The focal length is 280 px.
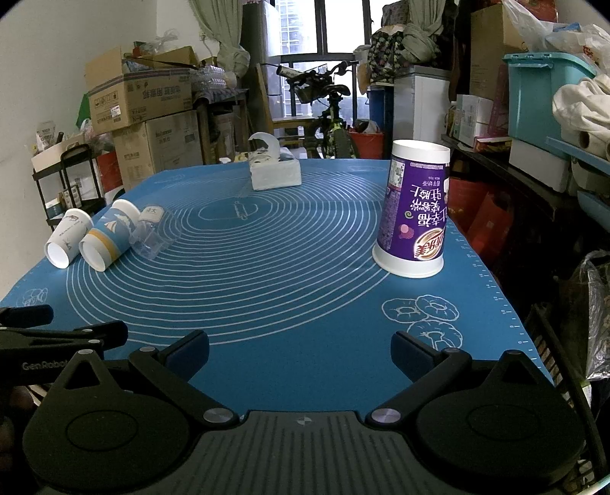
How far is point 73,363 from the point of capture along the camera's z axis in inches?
2.43

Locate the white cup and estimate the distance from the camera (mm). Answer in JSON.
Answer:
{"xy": [69, 236], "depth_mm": 303}

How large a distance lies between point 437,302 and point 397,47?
7.338 feet

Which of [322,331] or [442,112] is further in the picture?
[442,112]

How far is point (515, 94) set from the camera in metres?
0.538

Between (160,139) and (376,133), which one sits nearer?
(160,139)

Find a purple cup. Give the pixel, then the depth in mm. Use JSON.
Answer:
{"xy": [416, 208], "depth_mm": 234}

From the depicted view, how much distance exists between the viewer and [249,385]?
0.174 meters

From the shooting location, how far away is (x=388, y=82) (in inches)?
67.51

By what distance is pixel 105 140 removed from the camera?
1.009 m

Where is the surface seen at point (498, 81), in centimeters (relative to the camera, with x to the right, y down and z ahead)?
(61.2, -58.9, 60.1)

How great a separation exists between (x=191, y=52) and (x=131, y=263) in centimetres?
141.5

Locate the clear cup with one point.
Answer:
(153, 232)

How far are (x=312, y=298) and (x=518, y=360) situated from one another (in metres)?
0.188

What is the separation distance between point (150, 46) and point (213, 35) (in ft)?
1.622

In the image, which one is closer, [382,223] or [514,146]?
[382,223]

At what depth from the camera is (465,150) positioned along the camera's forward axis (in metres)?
0.840

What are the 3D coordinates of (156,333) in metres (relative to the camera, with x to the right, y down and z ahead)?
(-0.127, 0.056, 0.214)

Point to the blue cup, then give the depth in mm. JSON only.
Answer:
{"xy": [109, 238], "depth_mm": 288}

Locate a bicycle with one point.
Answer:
(328, 110)

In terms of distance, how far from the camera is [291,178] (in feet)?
1.618

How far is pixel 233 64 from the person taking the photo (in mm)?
1576
